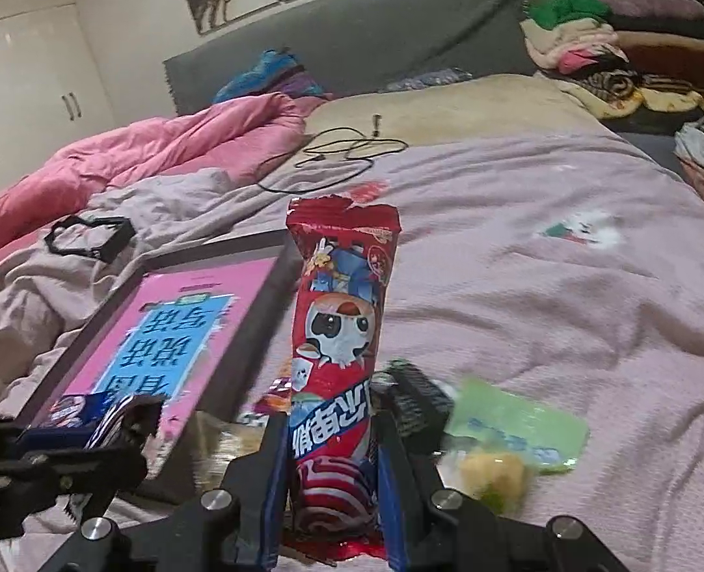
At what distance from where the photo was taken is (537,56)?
152.9cm

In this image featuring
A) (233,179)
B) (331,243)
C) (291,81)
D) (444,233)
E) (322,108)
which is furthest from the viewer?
(291,81)

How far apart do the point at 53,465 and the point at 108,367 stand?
27.6 centimetres

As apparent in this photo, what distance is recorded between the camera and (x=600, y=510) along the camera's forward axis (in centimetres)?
13.8

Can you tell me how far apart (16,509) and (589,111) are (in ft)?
5.470

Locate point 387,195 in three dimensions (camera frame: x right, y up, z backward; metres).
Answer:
(0.048, 0.122, -0.530)

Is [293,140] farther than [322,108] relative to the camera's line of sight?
No

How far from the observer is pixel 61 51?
1994 millimetres

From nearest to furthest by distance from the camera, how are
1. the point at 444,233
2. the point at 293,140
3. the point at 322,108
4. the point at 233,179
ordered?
the point at 444,233, the point at 233,179, the point at 293,140, the point at 322,108

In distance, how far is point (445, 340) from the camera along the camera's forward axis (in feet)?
0.828

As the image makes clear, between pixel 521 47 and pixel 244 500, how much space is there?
2.163 metres

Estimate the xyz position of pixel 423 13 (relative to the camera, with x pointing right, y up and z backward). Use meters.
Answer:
(0.378, 1.396, -1.666)

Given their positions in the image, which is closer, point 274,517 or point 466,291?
point 274,517

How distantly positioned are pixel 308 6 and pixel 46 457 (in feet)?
7.703

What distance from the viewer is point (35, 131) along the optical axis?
188.6 cm

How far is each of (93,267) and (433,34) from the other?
1.909 meters

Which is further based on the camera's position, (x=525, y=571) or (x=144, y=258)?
(x=144, y=258)

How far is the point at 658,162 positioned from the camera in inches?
41.85

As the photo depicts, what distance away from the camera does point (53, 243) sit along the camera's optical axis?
50.5 cm

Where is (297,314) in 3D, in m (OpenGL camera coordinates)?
(-0.016, -0.008, -0.115)

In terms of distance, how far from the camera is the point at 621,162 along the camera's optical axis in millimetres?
465

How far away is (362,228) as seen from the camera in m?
0.126

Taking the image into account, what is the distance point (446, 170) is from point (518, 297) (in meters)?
0.331
